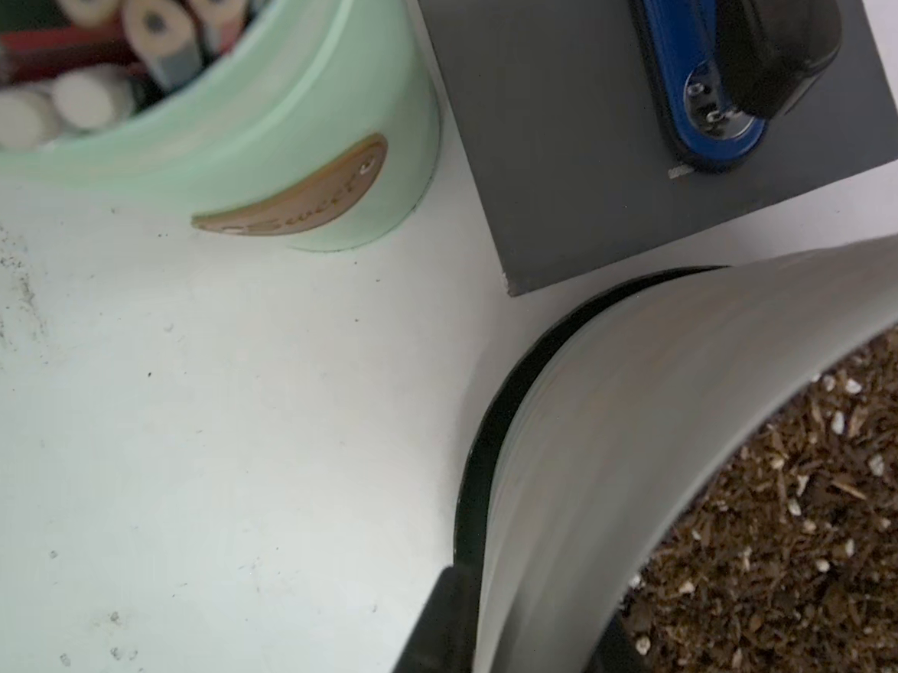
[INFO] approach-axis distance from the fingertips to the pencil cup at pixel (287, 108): 4.4 centimeters
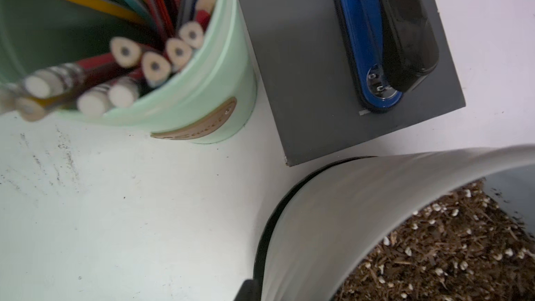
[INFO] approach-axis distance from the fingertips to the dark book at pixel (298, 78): 14.7 centimeters
